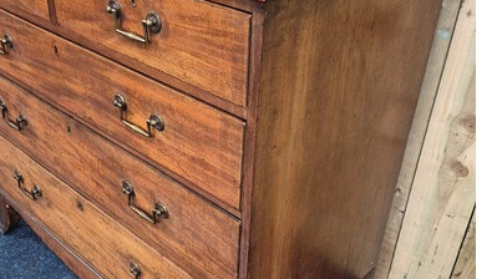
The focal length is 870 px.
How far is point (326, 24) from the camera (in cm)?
165.3
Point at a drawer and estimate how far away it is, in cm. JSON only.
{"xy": [95, 99], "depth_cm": 199.2}
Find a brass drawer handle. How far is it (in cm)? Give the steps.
Position in the image: (146, 23)
Edges: (107, 11), (157, 33)
Apparent size = √((157 - 107)² + (33 - 11)²) = 55 px
Real size ≈ 10.6 cm
Depth = focal length × real size / apparent size = 870 × 10.6 / 55 = 167.7 cm
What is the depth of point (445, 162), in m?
2.222
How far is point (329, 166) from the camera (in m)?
1.893
